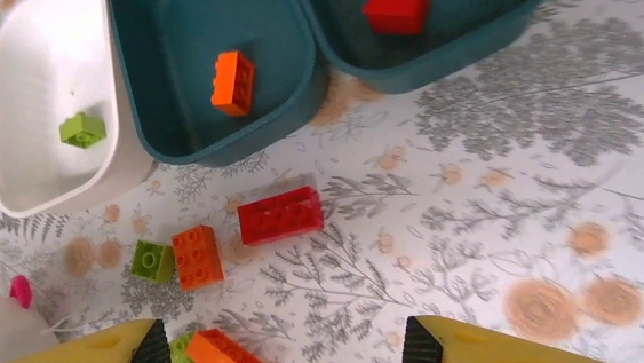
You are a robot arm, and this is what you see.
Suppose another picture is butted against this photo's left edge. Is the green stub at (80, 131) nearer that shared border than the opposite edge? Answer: Yes.
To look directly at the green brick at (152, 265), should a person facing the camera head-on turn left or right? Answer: Right.
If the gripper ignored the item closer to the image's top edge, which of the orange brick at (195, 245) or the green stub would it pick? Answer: The orange brick.
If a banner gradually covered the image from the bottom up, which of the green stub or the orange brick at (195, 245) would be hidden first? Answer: The orange brick.
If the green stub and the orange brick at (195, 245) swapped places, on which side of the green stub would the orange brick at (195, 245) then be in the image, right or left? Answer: Left.
